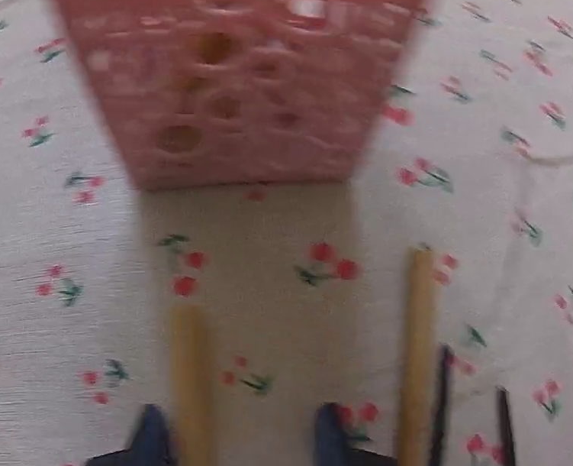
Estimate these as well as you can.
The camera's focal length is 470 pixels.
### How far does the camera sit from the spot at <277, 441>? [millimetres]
117 mm

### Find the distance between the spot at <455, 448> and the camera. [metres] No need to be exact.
0.12 m

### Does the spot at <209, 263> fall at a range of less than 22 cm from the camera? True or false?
true

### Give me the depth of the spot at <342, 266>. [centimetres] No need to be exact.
14 cm

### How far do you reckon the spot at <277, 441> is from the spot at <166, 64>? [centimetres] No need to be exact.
10 cm

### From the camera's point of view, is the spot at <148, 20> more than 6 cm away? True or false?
true

